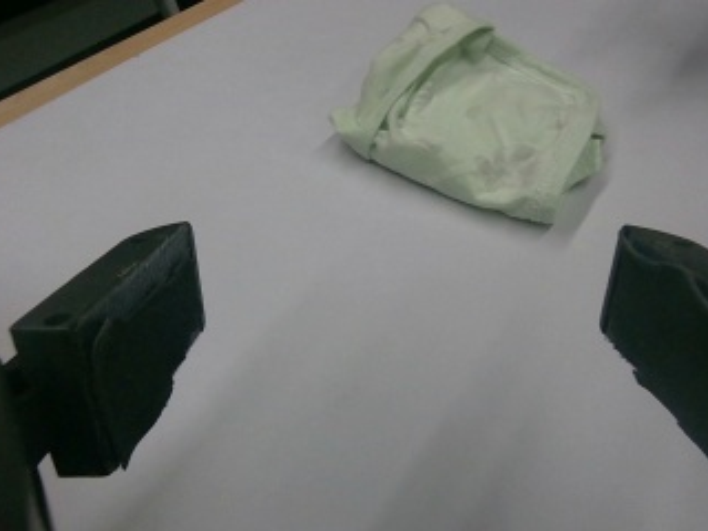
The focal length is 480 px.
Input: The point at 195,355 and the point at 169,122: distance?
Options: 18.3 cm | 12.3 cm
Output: 18.3 cm
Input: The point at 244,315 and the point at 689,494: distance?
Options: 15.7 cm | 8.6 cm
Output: 15.7 cm
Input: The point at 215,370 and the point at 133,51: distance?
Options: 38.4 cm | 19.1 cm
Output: 38.4 cm
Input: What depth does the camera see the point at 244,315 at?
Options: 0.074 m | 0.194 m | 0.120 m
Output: 0.194 m
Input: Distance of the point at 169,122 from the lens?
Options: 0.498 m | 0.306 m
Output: 0.306 m
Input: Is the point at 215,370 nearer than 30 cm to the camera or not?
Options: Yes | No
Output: Yes
